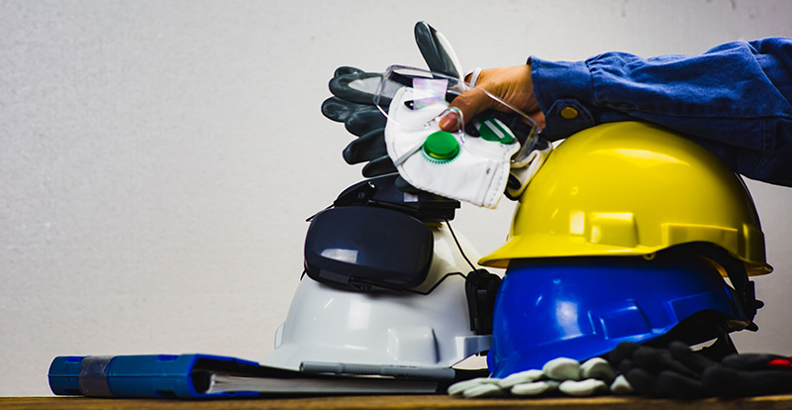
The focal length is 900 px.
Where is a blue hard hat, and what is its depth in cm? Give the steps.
Position in the image: (606, 307)
Edge pixels: (493, 321), (733, 291)
Apparent size = sqrt((733 - 493)**2 + (321 - 291)**2) = 242 px
True size ~ 22.3 cm
Depth = focal length * true size / apparent size = 900 * 22.3 / 242 = 82.9 cm
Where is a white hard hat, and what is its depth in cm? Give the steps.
Position in the image: (386, 320)
Edge pixels: (261, 361), (467, 302)
Apparent size = sqrt((467 - 261)**2 + (361 - 302)**2) = 214 px
True size ~ 22.5 cm
Depth = focal length * true size / apparent size = 900 * 22.5 / 214 = 94.6 cm
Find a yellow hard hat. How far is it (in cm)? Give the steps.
Position in the image: (632, 199)
Edge pixels: (519, 201), (750, 199)
Apparent size = sqrt((750 - 519)**2 + (201 - 199)**2) = 231 px
True size ~ 22.2 cm
Depth = focal length * true size / apparent size = 900 * 22.2 / 231 = 86.5 cm
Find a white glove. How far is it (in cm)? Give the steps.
Position in the image: (549, 381)
Edge pixels: (448, 389), (623, 377)
Apparent size = sqrt((623 - 448)**2 + (389 - 377)**2) = 175 px
True size ~ 14.2 cm
Depth = focal length * true size / apparent size = 900 * 14.2 / 175 = 73.0 cm
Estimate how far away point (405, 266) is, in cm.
90.3
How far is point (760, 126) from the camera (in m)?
0.856
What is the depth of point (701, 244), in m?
0.850
